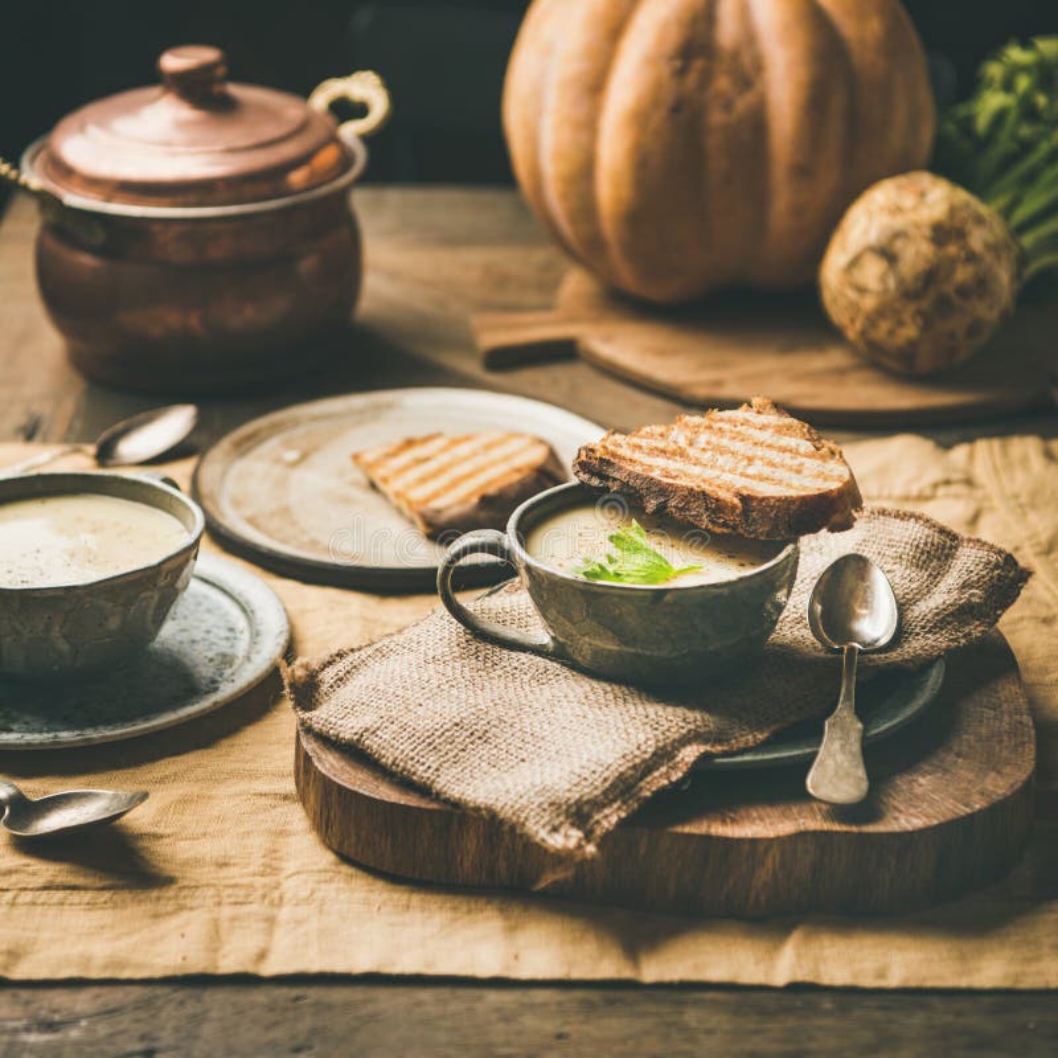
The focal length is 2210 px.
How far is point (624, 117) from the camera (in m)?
1.428
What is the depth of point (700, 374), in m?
1.412
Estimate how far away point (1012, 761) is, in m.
0.920
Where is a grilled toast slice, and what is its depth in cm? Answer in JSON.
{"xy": [729, 474], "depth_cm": 95.2}
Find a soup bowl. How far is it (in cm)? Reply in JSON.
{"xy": [626, 610], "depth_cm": 91.0}
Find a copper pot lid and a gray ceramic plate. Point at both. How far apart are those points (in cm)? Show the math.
Copper pot lid: pixel (205, 140), depth ≈ 132.5 cm
Gray ceramic plate: pixel (328, 495), depth ≈ 123.6 cm
Offset in the image plane ≈ 22.9 cm
Depth offset = 132.5 - 123.6 = 8.9 cm
Distance = √(offset in the image plane² + depth offset²) = √(22.9² + 8.9²) = 24.6 cm
